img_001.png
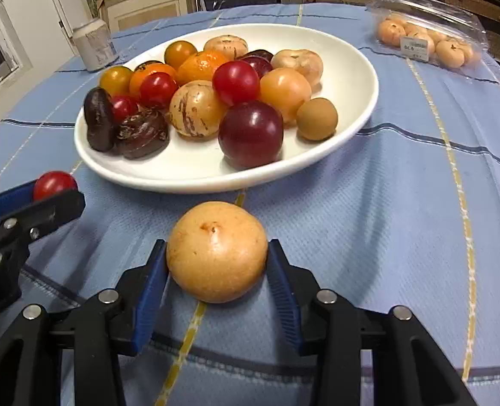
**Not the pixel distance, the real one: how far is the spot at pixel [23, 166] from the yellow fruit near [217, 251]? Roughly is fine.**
Estimated: 28 centimetres.

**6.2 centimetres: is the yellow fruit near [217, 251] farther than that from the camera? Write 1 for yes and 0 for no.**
1

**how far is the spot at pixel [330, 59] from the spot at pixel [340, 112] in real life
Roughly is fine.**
Somewhere around 8 centimetres.

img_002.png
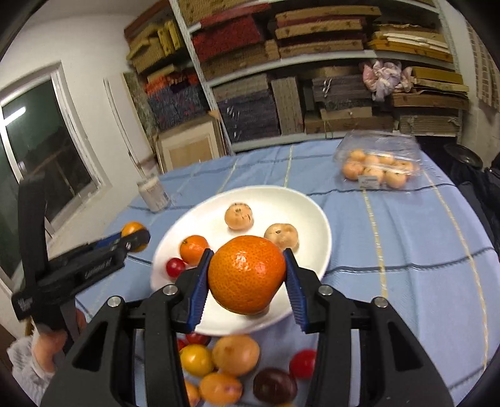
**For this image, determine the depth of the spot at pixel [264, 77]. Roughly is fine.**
104 centimetres from the camera.

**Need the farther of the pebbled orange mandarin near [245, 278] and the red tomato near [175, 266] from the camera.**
The red tomato, it's more distant.

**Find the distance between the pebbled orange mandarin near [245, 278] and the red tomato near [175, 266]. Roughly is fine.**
Somewhere around 19 centimetres.

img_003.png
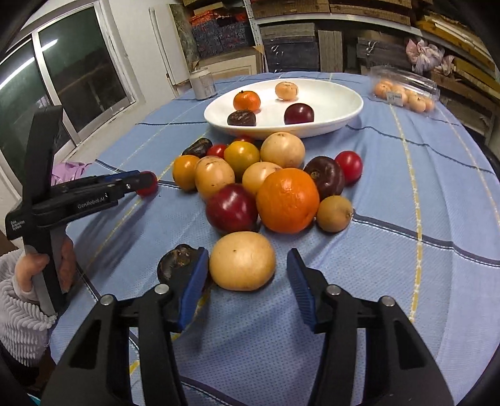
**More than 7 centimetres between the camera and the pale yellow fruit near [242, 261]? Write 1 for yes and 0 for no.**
1

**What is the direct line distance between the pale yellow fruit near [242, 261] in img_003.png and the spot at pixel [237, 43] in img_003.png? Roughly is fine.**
It comes to 166 centimetres.

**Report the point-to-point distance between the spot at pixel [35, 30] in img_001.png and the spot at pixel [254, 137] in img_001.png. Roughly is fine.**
They're about 150 centimetres apart.

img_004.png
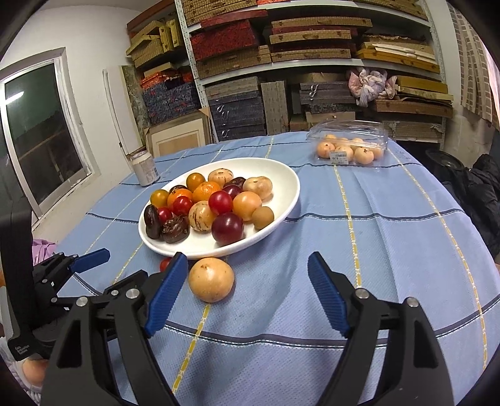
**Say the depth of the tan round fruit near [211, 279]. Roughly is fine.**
It's 17 centimetres away.

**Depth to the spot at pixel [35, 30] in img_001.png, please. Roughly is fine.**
I'd say 78 centimetres.

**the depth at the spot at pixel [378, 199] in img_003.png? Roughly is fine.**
Looks like 15 centimetres.

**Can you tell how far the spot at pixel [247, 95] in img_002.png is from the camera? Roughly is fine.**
Maybe 114 centimetres.

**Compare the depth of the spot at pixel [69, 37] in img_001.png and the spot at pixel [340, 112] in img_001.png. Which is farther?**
I think the spot at pixel [69, 37] in img_001.png.

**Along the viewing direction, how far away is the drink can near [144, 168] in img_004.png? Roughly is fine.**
Approximately 46 centimetres.

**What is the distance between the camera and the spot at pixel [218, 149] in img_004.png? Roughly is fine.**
Somewhere near 58 centimetres.

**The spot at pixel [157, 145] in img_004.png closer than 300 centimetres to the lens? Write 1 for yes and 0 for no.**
1

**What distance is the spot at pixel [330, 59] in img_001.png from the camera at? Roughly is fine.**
I'd say 21 centimetres.

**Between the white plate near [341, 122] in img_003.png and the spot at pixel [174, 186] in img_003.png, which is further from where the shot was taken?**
The spot at pixel [174, 186] in img_003.png is further away.

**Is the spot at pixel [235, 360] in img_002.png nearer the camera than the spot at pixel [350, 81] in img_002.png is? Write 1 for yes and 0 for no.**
1

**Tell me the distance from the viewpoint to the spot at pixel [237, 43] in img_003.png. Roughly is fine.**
About 112 centimetres.

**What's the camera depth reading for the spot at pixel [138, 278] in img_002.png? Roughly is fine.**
Looks like 29 centimetres.

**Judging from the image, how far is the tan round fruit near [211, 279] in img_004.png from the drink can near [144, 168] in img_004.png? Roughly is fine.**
About 42 centimetres.

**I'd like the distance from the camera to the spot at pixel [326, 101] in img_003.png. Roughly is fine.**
About 29 centimetres.

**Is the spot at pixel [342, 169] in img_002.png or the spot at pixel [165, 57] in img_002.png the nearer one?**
That's the spot at pixel [342, 169] in img_002.png.

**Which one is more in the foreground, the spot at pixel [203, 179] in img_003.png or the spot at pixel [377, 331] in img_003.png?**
Should be the spot at pixel [377, 331] in img_003.png.

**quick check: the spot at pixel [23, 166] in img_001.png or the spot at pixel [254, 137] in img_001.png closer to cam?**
The nearer one is the spot at pixel [254, 137] in img_001.png.

